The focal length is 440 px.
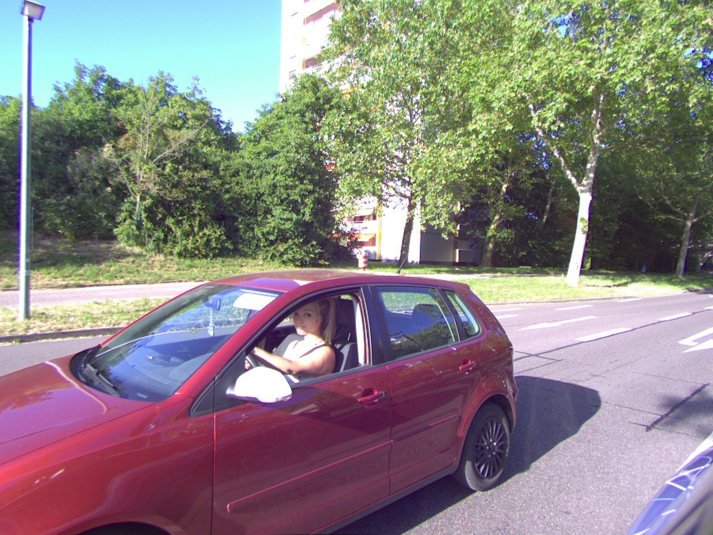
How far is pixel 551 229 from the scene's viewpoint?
43.1m

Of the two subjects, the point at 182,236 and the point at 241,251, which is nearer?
the point at 182,236

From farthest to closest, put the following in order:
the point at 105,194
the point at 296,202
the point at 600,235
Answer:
the point at 600,235
the point at 296,202
the point at 105,194

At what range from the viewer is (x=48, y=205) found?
57.3 feet

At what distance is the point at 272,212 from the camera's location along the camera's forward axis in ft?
73.5

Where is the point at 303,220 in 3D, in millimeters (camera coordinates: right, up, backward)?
(-2788, 2362, -22866)

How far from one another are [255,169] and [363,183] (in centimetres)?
594

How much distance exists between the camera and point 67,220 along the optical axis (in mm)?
17581

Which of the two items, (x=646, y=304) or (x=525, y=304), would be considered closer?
(x=525, y=304)

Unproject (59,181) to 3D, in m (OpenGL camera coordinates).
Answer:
(-13.24, 3.67, -18.74)

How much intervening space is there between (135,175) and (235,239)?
211 inches

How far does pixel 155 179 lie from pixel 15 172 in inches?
227

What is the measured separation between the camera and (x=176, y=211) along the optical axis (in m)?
19.6

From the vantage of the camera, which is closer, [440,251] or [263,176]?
[263,176]

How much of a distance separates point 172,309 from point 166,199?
1912cm

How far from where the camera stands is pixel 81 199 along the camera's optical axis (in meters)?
18.4

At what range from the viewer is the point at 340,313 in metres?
4.03

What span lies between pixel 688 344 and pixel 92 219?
20589 millimetres

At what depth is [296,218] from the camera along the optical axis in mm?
21829

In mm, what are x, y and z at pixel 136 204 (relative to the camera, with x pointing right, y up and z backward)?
(-9707, 2666, -18777)

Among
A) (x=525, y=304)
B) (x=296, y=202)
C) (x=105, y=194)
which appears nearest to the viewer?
(x=525, y=304)

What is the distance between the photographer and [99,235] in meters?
18.5

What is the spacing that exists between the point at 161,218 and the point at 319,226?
8.03 meters
